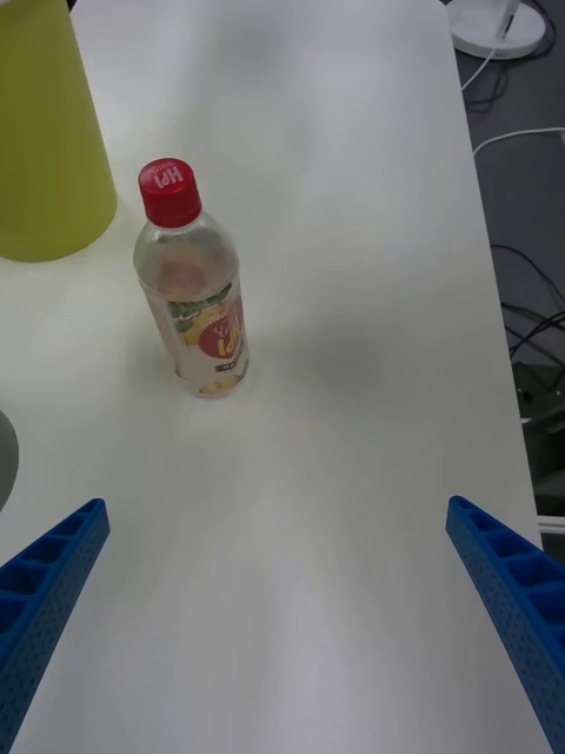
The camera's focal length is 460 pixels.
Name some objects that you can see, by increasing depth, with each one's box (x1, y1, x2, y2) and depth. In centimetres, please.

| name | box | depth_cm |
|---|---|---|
| plastic bottle with red cap | [134, 158, 248, 397] | 27.6 |
| yellow-green cylindrical container | [0, 0, 117, 262] | 43.5 |
| black cable | [500, 303, 565, 332] | 147.4 |
| black cable | [465, 0, 558, 113] | 206.7 |
| white round stand base | [447, 0, 545, 60] | 213.9 |

